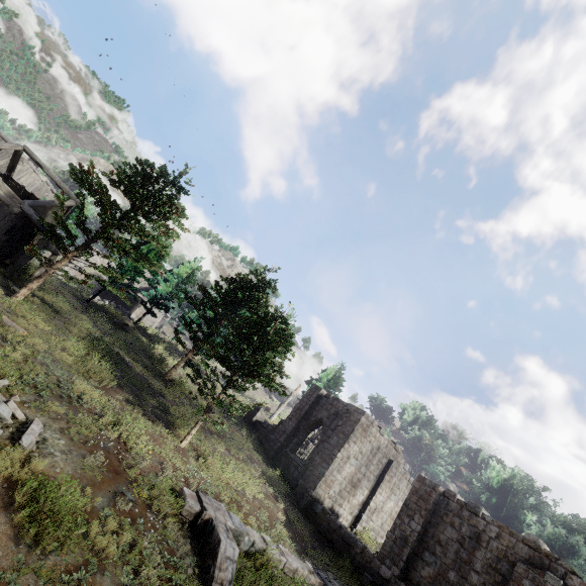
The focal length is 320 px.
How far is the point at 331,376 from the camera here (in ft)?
133

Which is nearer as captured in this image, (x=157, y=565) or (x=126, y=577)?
(x=126, y=577)

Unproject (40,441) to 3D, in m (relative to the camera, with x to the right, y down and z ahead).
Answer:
(-6.44, 3.82, 8.35)

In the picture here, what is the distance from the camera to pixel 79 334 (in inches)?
717

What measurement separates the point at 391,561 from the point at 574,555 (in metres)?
30.0

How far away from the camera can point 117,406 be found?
13.3 meters

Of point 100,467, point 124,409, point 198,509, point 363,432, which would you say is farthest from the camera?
point 363,432

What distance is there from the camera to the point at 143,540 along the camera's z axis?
792 cm

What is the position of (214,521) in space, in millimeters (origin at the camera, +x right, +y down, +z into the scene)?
(-2347, 6936, 9667)

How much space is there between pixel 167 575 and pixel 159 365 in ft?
65.2

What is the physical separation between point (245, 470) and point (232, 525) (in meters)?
6.67

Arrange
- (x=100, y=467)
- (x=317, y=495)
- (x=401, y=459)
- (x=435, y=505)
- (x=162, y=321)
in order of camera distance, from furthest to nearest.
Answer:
(x=162, y=321) → (x=401, y=459) → (x=317, y=495) → (x=435, y=505) → (x=100, y=467)

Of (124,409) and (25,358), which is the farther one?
(124,409)

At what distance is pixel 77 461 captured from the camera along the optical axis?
849cm

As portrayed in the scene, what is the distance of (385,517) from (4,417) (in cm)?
2421

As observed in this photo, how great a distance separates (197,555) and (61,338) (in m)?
11.3

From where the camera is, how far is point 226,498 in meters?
12.7

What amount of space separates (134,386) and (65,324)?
17.6 ft

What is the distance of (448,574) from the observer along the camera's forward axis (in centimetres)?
1292

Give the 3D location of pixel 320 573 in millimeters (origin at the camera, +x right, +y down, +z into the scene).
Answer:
(1123, 11174, 12580)

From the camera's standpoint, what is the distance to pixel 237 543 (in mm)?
10470

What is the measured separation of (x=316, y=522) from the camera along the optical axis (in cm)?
1767

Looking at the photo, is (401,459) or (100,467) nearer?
(100,467)
